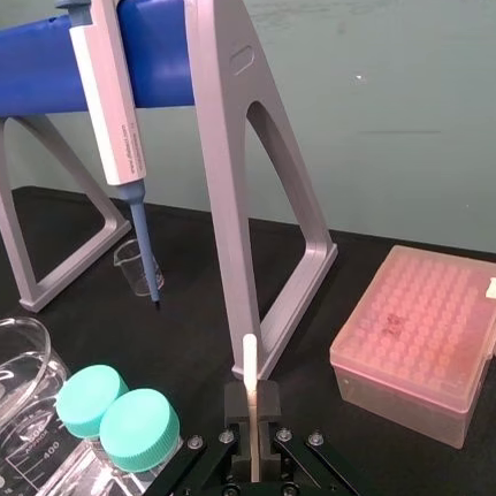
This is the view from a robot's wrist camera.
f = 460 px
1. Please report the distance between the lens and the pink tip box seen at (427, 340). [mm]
Around 280 millimeters
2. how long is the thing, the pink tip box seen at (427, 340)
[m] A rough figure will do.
Around 0.12 meters
